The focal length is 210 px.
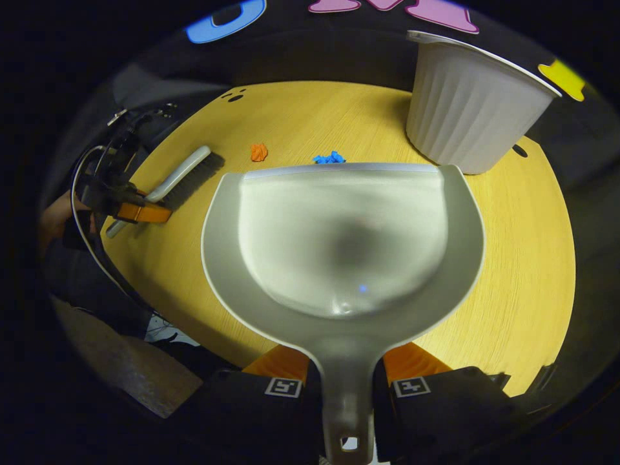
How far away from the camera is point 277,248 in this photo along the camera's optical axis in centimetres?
17.2

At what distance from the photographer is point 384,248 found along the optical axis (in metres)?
0.15

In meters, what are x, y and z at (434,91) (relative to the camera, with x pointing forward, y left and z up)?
(0.167, -0.144, 0.208)

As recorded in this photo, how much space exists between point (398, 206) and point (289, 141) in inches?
11.37

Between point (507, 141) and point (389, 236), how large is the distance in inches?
9.45

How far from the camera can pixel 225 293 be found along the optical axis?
0.12 metres

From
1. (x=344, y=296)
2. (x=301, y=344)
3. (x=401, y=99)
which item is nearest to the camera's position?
(x=301, y=344)

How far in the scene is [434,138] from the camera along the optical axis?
237 mm

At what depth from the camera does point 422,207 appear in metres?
0.15

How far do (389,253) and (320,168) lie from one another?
0.10 m

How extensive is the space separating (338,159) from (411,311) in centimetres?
25.7

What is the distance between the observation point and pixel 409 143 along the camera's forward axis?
0.32 m

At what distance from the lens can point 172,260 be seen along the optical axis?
0.29 meters

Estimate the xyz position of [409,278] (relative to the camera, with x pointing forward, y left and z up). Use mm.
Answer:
(141, -75, -40)

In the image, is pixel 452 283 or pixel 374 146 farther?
pixel 374 146

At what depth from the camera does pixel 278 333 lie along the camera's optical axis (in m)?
0.11

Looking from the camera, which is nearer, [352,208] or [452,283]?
[452,283]

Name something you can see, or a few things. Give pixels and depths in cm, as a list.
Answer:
- dustpan (345,239): 16.4 cm
- white garbage bin (471,103): 13.7 cm
